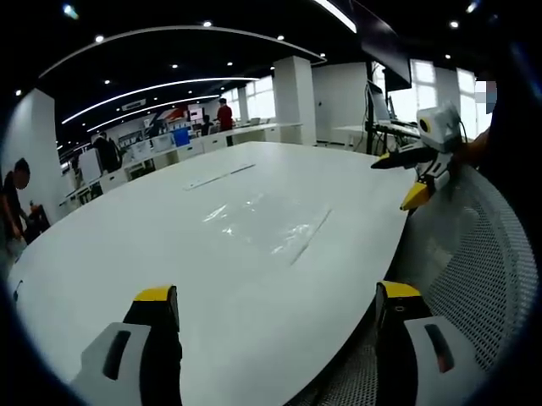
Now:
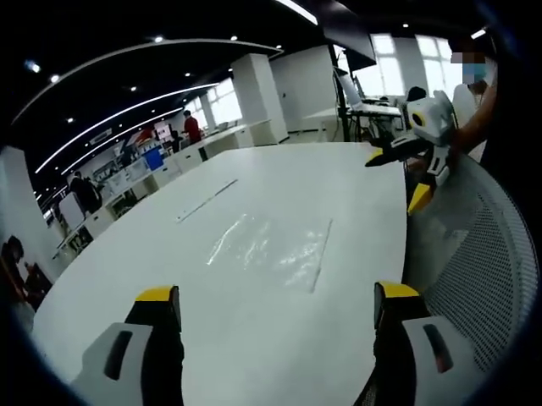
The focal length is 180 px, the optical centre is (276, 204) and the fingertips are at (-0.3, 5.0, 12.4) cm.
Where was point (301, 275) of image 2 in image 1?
[286, 248]
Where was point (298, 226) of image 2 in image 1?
[298, 208]
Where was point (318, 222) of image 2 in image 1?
[318, 207]
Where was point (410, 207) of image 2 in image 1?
[404, 202]
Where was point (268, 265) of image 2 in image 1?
[259, 236]
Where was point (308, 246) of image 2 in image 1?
[301, 225]
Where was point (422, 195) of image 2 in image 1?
[418, 192]
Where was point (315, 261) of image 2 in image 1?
[304, 239]
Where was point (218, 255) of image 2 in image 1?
[213, 221]
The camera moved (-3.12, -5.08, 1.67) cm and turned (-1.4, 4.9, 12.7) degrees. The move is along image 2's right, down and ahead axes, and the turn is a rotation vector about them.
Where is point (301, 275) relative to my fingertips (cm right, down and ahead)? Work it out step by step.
In image 1: (286, 248)
Lens distortion: too large to triangulate
Depth ≈ 26.1 cm
Right of the camera ≈ 3.8 cm
Down from the camera ≈ 11.0 cm
Offset = (right, down, depth) - fingertips = (3.8, 11.0, 26.1) - (-0.3, 5.0, 12.4) = (4.1, 6.0, 13.7) cm
Between the fingers? no
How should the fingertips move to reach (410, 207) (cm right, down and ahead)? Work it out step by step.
In image 1: (404, 202)
Lens distortion: too large to triangulate
Depth ≈ 20.0 cm
Right of the camera ≈ 18.7 cm
Down from the camera ≈ 0.5 cm
Offset = (right, down, depth) - fingertips = (18.7, 0.5, 20.0) - (-0.3, 5.0, 12.4) = (19.0, -4.5, 7.6) cm
Between the fingers? no
